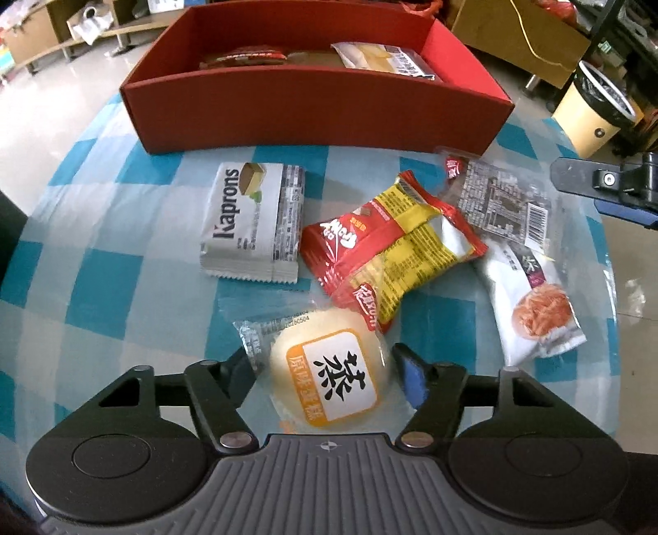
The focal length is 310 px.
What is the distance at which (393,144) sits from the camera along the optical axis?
0.721ft

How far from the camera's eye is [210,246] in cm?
16.1

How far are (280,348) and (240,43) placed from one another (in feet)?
1.090

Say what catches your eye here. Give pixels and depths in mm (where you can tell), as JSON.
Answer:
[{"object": "round cake", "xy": [329, 370], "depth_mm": 114}, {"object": "red box", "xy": [320, 110], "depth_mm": 186}, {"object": "white pouch", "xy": [535, 305], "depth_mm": 160}, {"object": "yellow bin", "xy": [591, 110]}, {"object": "checked cloth", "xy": [102, 246], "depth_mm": 170}, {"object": "glossy red-and-yellow pack", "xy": [391, 246], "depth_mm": 163}]

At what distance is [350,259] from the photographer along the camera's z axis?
6.57 inches

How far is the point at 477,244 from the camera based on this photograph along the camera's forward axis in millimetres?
174

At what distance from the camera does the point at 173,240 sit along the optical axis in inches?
6.99

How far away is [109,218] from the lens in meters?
0.178

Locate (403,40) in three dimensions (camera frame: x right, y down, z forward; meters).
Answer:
(0.087, -0.277, 0.271)

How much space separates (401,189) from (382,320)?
79 millimetres

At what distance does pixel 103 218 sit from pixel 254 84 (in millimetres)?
142

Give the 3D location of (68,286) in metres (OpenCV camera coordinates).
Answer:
(-0.182, 0.006, 0.157)

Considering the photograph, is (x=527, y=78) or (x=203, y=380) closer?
(x=203, y=380)

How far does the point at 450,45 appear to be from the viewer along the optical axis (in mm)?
231

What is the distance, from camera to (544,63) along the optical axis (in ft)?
1.898

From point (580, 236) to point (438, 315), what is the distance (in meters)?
0.197

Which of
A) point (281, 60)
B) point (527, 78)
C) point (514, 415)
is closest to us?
point (514, 415)

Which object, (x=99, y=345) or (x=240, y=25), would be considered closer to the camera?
(x=99, y=345)
